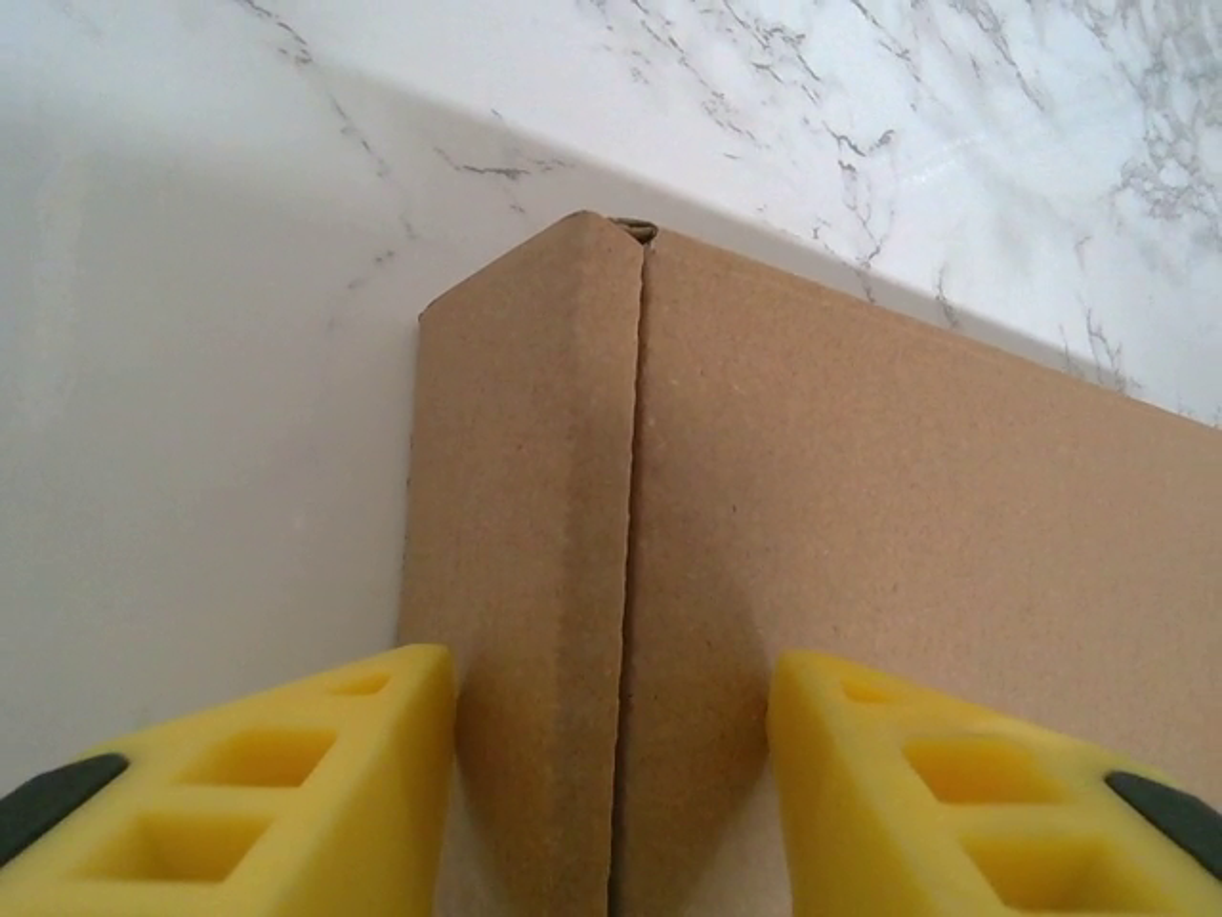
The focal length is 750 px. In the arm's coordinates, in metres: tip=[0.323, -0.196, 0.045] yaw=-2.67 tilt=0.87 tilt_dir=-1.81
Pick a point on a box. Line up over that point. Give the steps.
Box: pixel (694, 463)
Where the gripper would land: (616, 688)
Offset right in the picture ≈ 0.004 m
Offset up in the picture ≈ 0.028 m
Picture right, in the arm's axes = (cos(yaw), sin(yaw)) = (cos(-2.67), sin(-2.67)) = (-0.891, -0.454)
Picture up, in the arm's axes = (-sin(yaw), cos(yaw)) = (0.454, -0.891)
Move = offset right × picture right + offset up × picture up = 0.004 × (-0.891, -0.454) + 0.028 × (0.454, -0.891) = (0.009, -0.027) m
New position = tip + move = (0.323, -0.196) + (0.009, -0.027) = (0.332, -0.223) m
Length of the move = √(0.009² + (-0.027)²) = 0.028 m
Lined up before the move (within 0.02 m)? 0.028 ≥ 0.02, so no
